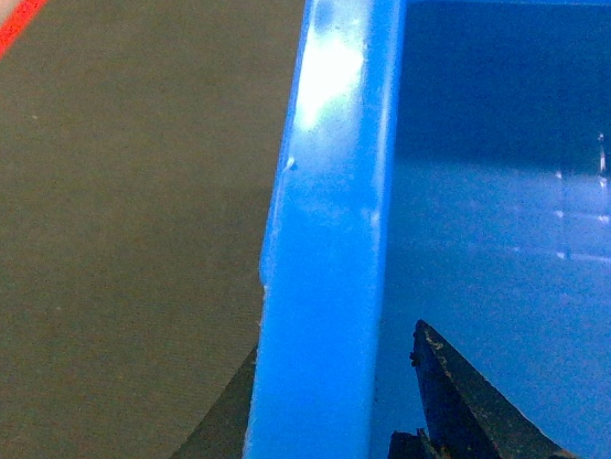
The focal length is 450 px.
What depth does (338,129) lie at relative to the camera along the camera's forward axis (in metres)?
0.071

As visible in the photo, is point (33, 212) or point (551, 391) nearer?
point (551, 391)

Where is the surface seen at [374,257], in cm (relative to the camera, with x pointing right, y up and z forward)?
(1.0, -0.4, 6.5)

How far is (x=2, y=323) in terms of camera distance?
357mm

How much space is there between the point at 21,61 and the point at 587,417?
2.220 feet

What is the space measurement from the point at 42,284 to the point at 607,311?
39.8 centimetres

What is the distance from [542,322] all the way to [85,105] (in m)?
0.499

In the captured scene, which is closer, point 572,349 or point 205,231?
point 572,349

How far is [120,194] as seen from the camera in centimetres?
42.1

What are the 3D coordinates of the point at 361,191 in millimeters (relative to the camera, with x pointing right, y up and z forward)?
(8, 6, 67)

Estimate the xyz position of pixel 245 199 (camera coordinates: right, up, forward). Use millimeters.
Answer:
(-53, 27, 402)

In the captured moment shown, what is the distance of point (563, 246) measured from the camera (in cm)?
21.5

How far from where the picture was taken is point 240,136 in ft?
1.472

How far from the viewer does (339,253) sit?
6.5 centimetres

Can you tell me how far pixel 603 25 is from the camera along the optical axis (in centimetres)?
23.5

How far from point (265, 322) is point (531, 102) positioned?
0.756 ft

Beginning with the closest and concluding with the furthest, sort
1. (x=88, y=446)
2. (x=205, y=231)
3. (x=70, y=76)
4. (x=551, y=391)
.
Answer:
(x=551, y=391) → (x=88, y=446) → (x=205, y=231) → (x=70, y=76)

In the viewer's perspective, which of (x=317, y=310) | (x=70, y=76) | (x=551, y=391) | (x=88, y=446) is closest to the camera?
(x=317, y=310)

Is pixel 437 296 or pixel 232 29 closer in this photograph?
pixel 437 296

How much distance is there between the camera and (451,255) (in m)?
0.218

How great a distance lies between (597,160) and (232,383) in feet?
0.772

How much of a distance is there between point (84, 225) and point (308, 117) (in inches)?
15.29

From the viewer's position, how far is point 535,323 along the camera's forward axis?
203mm
